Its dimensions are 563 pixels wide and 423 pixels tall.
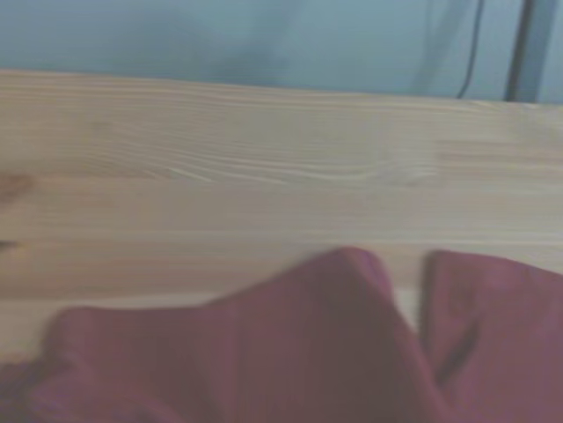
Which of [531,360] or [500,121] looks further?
[500,121]

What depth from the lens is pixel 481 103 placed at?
1.469 ft

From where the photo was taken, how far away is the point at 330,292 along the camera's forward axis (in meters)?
0.337

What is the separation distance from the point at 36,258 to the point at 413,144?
0.274m

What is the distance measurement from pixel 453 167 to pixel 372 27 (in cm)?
20.6

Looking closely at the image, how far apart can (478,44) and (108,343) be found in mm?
458

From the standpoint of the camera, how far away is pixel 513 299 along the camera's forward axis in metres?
0.369

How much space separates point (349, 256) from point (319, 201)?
46mm

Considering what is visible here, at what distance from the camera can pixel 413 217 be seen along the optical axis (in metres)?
0.383

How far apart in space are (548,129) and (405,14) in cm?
18.3

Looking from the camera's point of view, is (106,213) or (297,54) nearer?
(106,213)

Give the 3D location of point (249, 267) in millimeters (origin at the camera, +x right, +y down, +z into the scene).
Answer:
(-19, 34, 341)

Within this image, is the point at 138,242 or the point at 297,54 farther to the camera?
the point at 297,54

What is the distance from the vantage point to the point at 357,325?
0.326 meters

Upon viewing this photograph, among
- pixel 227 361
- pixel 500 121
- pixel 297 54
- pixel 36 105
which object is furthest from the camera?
pixel 297 54

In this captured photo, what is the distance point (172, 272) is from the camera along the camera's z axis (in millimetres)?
330

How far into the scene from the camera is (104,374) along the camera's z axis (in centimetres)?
28.7

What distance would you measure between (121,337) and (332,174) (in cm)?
18.0

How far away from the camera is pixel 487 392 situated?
1.096 ft

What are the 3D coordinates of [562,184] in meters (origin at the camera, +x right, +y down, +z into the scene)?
(0.219, -0.023, 0.424)

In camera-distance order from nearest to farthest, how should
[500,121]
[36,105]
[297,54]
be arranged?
1. [36,105]
2. [500,121]
3. [297,54]

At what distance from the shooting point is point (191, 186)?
36.0 cm

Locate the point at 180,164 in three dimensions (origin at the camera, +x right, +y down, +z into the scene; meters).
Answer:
(-0.067, -0.034, 0.366)
